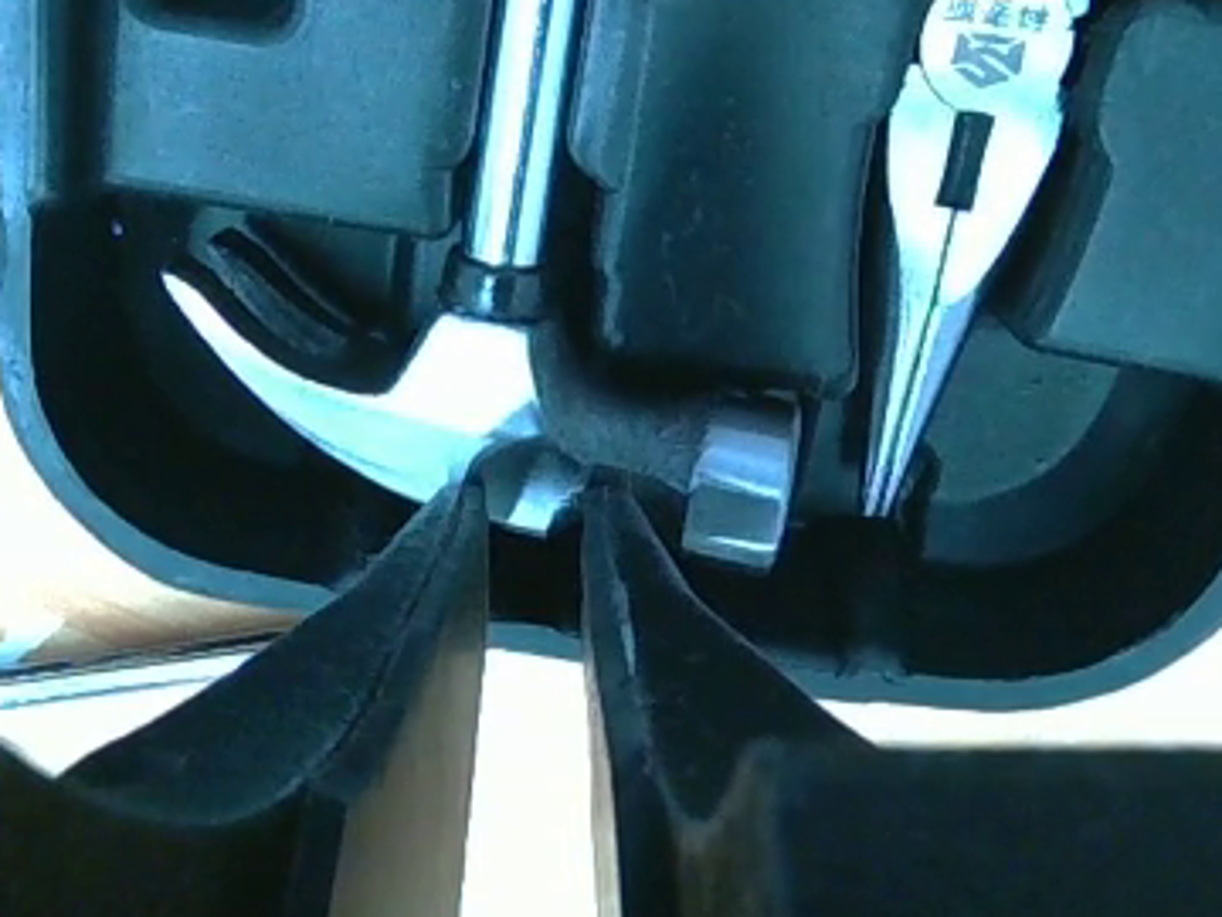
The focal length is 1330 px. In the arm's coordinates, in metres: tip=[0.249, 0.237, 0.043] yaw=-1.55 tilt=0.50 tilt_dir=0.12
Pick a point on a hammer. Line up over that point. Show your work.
Hammer: at (490, 399)
Going straight down, the gripper lands at: (534, 517)
Gap right in the picture ≈ -0.005 m
Gap up in the picture ≈ 0.014 m
Picture right, in the arm's axes = (cos(yaw), sin(yaw)) = (cos(-1.55), sin(-1.55)) = (0.021, -1.000)
Picture up, in the arm's axes = (-sin(yaw), cos(yaw)) = (1.000, 0.021)
Move = gap right * picture right + gap up * picture up = -0.005 * (0.021, -1.000) + 0.014 * (1.000, 0.021) = (0.014, 0.005) m
New position = tip + move = (0.249, 0.237) + (0.014, 0.005) = (0.263, 0.242) m
Distance to move = sqrt(0.014^2 + 0.005^2) = 0.015 m
Lined up before moving (within 0.02 m)? 0.015 < 0.02, so yes
